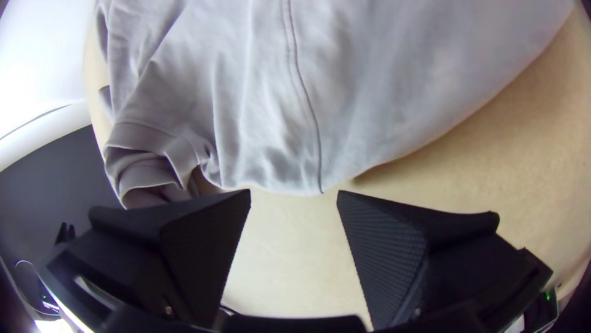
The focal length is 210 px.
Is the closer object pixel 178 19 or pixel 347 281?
pixel 178 19

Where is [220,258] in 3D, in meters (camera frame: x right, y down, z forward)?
(-0.028, 0.044, 0.068)

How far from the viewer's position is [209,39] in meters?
0.12

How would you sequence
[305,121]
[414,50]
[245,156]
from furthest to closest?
1. [245,156]
2. [305,121]
3. [414,50]

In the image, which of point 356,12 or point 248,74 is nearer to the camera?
point 356,12

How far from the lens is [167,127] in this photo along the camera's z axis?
0.477ft

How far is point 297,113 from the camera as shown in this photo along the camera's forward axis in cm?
10.7

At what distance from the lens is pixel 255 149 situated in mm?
129

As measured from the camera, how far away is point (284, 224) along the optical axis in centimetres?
15.5

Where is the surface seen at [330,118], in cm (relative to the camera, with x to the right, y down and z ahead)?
(1.8, -1.1, 10.5)

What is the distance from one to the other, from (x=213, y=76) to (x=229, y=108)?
0.02 metres

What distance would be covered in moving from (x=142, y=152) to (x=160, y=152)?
0.02 metres

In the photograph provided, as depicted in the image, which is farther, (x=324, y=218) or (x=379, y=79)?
(x=324, y=218)

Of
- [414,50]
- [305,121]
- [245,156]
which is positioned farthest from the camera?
[245,156]

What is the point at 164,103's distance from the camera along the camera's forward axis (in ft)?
0.46

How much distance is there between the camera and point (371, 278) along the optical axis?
0.06 metres

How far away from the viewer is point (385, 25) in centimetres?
8.0

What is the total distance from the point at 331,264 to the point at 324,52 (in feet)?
0.50

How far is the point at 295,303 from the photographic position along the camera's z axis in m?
0.20

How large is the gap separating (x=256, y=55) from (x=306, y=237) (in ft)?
0.43

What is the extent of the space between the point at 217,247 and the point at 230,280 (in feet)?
0.86

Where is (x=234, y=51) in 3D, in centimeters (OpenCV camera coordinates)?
(-3.5, -5.2, 11.3)

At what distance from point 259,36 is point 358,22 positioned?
0.05 m
